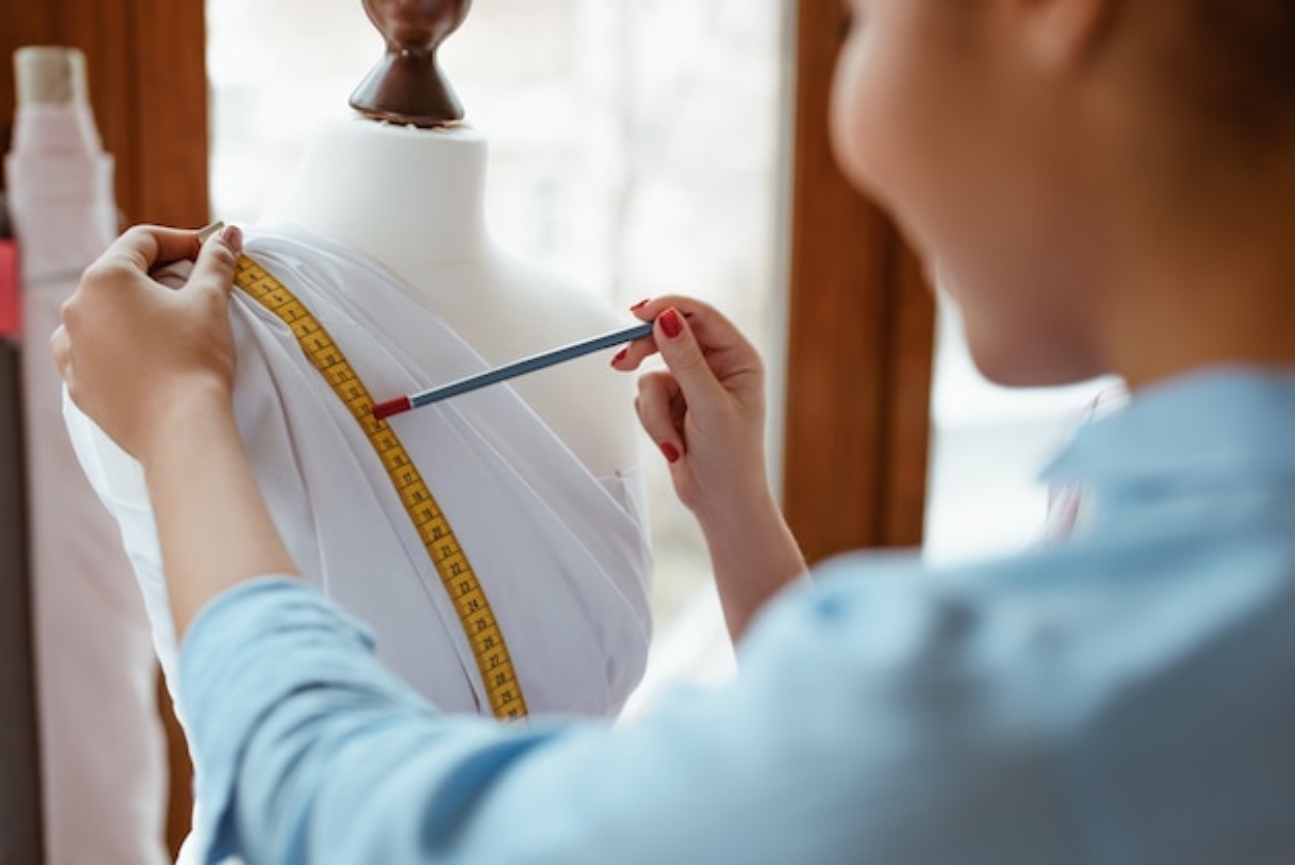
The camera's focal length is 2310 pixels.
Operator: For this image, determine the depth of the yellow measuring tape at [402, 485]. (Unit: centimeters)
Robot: From the lens, the yellow measuring tape at [402, 485] is about 124.4 centimeters away.
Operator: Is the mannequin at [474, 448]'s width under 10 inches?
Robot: no
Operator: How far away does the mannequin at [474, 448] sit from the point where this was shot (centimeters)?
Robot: Relative to the camera, the mannequin at [474, 448] sits at a depth of 127.4 centimeters.
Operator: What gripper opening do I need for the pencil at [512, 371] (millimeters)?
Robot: The breadth of the pencil at [512, 371] is about 7 millimeters.
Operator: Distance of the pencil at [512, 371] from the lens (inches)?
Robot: The distance between the lens and the pencil at [512, 371] is 49.4 inches.
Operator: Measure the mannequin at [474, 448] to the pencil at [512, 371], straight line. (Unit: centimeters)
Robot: A straight line from the mannequin at [474, 448] to the pencil at [512, 371] would be 5.0 centimeters long.
